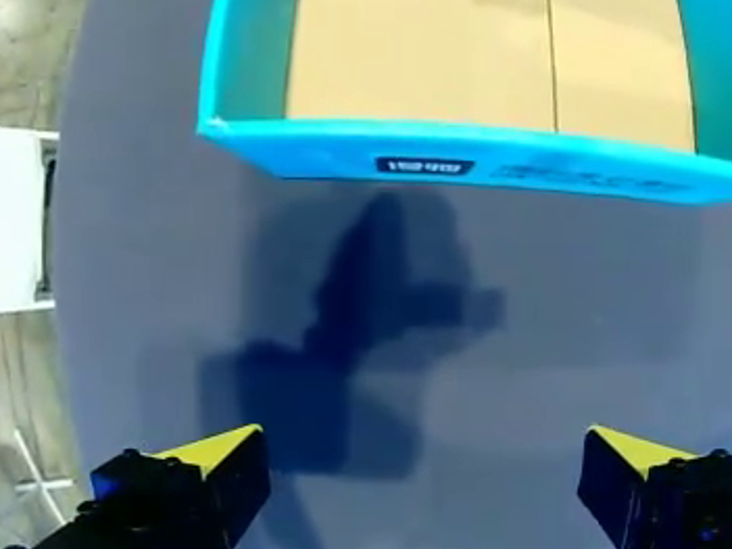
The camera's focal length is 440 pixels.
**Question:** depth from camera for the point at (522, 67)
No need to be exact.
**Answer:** 31 cm

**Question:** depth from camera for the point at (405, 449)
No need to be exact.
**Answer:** 34 cm

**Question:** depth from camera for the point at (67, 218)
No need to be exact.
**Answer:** 34 cm

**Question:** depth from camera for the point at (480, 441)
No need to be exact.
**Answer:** 34 cm

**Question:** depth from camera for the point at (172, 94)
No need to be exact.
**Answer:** 33 cm

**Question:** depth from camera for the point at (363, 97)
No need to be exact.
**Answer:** 31 cm

